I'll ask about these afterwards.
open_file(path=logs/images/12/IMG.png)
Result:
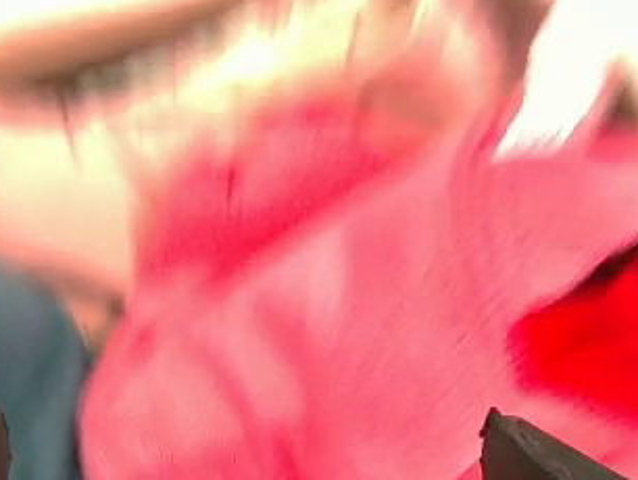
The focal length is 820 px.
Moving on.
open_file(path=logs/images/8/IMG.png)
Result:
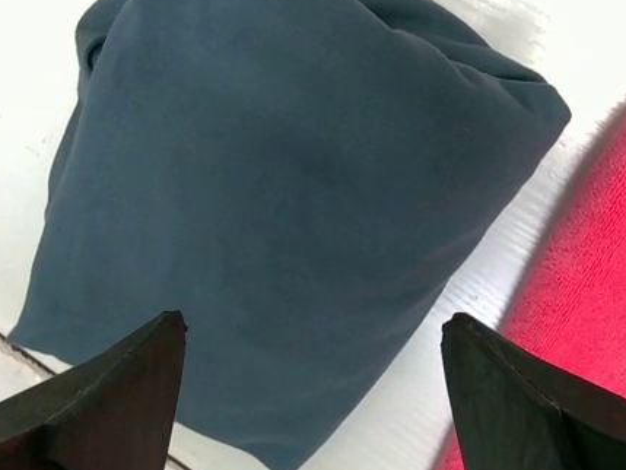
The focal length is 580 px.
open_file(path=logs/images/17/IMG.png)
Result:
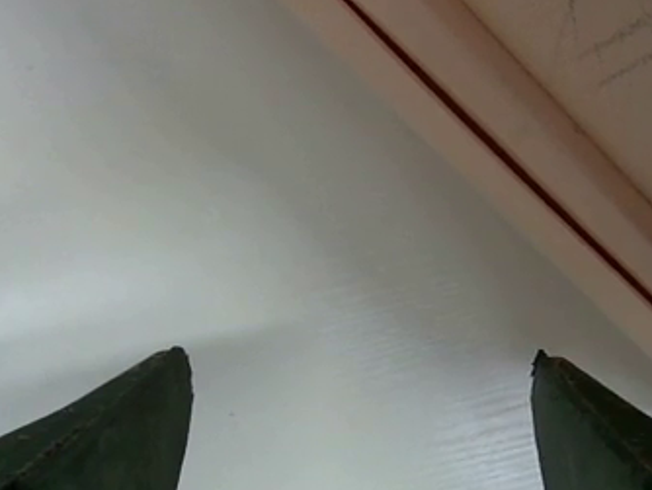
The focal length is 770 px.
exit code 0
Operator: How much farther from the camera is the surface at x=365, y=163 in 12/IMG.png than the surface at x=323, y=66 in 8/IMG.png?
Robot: 0.085 metres
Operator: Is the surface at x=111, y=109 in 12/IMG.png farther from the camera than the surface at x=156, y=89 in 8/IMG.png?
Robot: yes
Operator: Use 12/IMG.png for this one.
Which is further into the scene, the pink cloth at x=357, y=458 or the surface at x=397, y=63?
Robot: the surface at x=397, y=63
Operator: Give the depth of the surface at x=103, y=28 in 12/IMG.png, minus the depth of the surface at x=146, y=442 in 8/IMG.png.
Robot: 0.153 metres
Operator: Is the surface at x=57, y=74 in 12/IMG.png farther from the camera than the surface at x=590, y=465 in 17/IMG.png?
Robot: yes
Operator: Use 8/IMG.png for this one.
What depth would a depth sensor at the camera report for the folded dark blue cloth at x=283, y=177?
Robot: approx. 0.202 metres
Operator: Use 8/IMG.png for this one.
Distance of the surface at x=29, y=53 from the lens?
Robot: approx. 0.271 metres
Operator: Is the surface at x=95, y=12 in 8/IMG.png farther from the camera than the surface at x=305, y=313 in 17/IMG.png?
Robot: no
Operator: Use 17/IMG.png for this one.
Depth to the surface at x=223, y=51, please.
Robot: approx. 0.253 metres
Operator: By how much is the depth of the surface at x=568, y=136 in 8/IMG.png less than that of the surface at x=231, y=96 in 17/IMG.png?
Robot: 0.041 metres
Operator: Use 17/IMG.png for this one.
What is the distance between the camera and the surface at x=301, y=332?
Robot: approx. 0.261 metres
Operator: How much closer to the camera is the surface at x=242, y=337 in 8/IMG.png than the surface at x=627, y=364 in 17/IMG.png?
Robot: 0.042 metres
